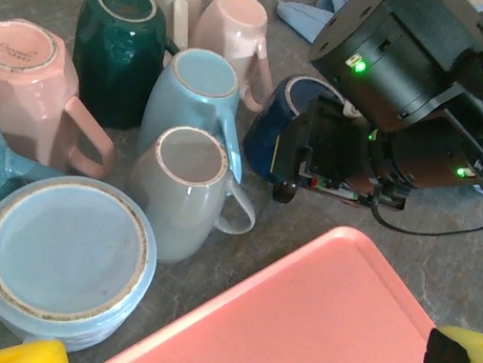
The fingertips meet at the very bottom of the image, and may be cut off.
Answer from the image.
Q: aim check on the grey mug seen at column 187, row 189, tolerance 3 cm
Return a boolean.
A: false
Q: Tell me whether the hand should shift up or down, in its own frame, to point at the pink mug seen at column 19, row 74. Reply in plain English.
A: It's up.
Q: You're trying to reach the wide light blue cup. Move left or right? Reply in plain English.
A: Going by the photo, left.
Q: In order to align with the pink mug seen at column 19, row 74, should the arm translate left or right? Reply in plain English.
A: Hmm, left.
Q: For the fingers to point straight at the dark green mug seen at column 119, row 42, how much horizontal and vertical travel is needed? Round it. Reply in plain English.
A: It needs 10 cm left and 4 cm up.
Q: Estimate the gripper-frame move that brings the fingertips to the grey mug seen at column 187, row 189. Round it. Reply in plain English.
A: Go 4 cm left, 4 cm down and 18 cm forward.
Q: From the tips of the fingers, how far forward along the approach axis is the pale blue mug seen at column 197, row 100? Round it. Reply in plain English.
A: Roughly 25 cm ahead of the tips.
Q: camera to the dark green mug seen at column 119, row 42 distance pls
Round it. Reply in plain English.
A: Roughly 33 cm from the viewpoint.
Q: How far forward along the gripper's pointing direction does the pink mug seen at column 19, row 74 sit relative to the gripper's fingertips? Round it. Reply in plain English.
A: Around 20 cm to go.
